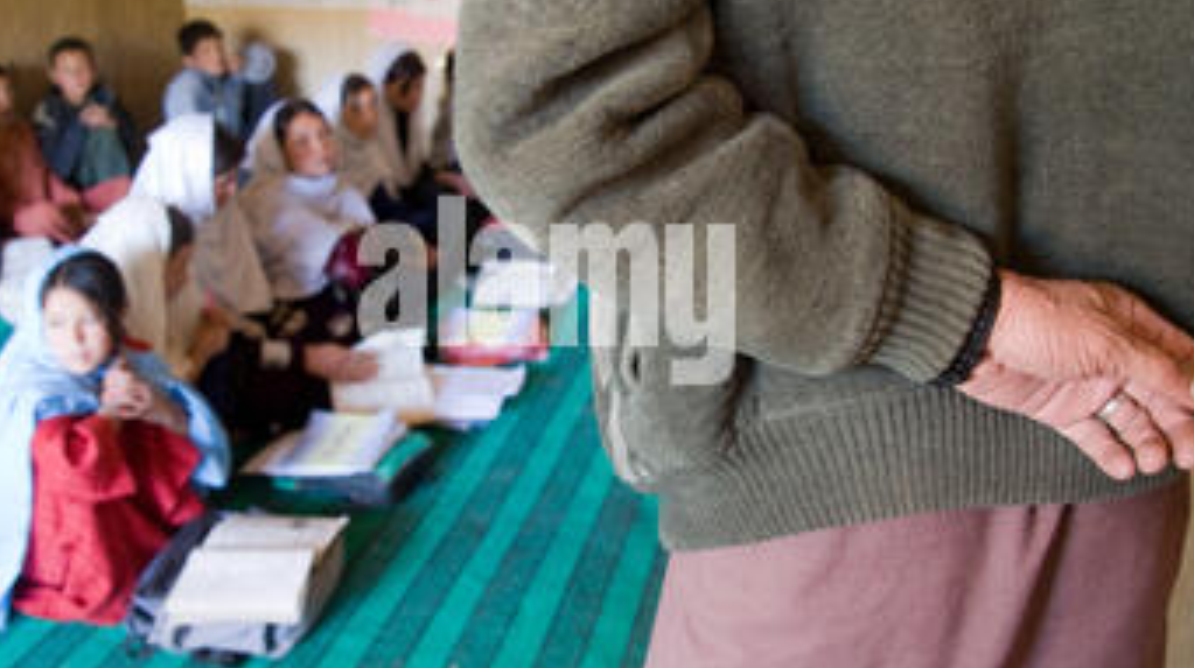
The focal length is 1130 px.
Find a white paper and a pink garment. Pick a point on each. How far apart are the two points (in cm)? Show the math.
White paper: at (330, 445), depth: about 258.4 cm
Pink garment: at (905, 666), depth: about 102.1 cm
Offset in the image plane: about 82.3 cm
Depth offset = 258.4 - 102.1 = 156.3 cm
Distance = sqrt(offset in the image plane^2 + depth offset^2) = sqrt(82.3^2 + 156.3^2) = 176.6 cm
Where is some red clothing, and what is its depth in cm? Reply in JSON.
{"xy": [103, 512], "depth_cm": 203.2}
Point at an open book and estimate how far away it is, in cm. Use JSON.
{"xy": [253, 571], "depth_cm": 202.9}
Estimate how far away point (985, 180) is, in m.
0.889
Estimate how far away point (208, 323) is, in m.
2.637
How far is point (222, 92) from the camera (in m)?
1.436
